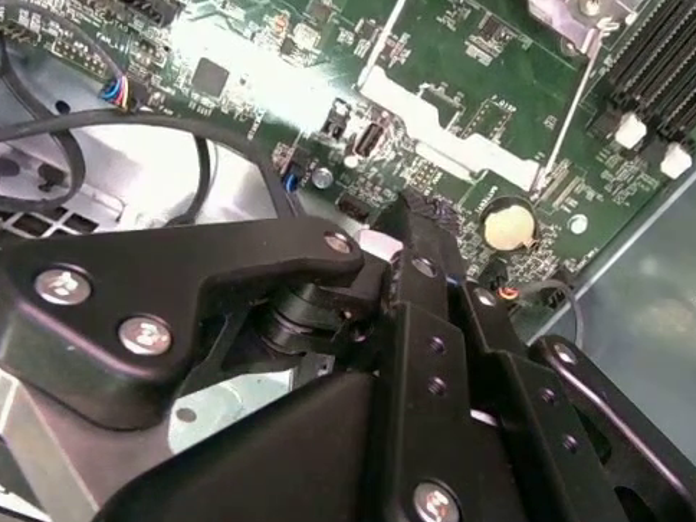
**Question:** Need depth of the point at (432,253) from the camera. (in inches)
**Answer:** 5.3

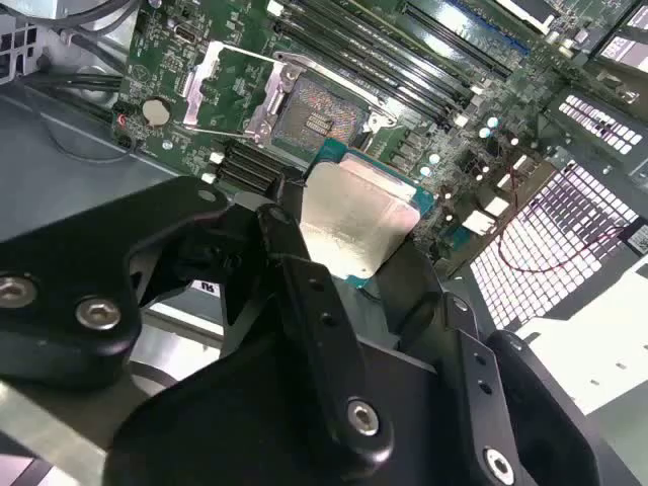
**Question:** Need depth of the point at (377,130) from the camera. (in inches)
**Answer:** 12.0

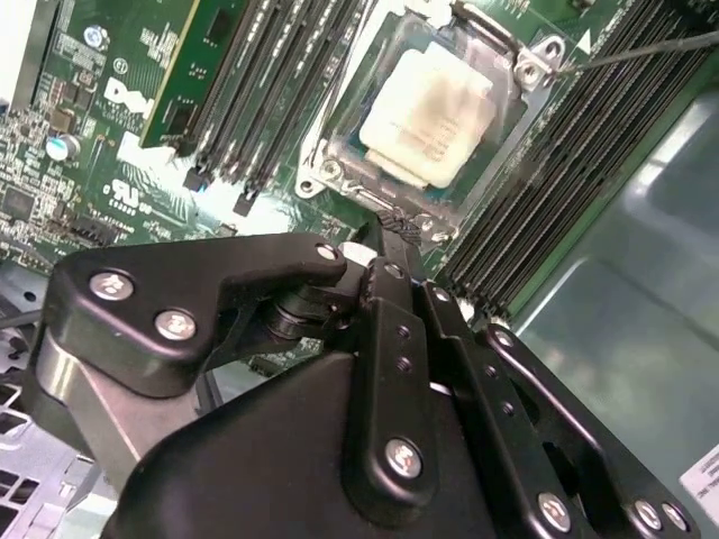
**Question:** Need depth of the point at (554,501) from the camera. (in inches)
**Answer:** 2.7

